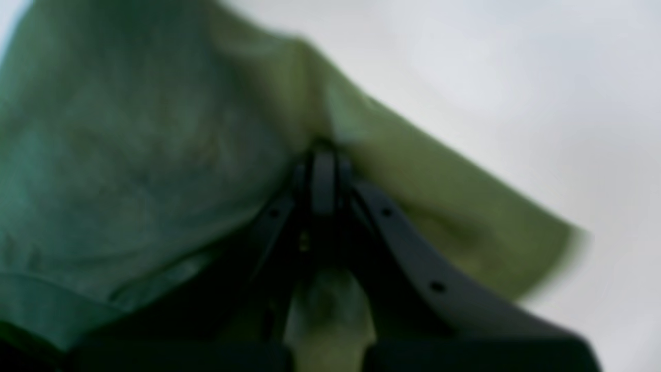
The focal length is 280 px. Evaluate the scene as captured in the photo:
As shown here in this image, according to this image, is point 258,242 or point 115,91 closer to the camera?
point 258,242

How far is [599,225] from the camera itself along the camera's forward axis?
0.146m

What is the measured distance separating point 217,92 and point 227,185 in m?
0.038

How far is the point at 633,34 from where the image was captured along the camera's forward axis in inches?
5.05

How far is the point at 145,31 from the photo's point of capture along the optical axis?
0.363ft

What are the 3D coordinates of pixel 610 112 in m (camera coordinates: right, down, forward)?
(0.135, -0.036, 0.135)

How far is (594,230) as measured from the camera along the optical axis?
5.76 inches

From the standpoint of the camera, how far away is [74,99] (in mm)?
115

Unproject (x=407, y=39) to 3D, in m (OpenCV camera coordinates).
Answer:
(0.034, -0.066, 0.127)

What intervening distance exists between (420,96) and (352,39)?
4.0 cm

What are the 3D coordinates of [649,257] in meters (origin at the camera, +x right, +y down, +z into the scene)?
(0.172, 0.038, 0.150)

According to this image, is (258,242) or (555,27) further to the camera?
(555,27)

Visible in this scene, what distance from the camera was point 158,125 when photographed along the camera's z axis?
0.384 feet

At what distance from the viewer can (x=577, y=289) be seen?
0.153m

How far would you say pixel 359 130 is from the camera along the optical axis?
0.383 ft

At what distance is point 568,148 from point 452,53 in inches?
2.94

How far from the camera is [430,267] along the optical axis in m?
0.062

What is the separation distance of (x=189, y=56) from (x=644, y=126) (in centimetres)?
21.4

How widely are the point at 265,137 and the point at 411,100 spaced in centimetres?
6.9

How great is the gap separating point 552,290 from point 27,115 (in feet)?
0.857
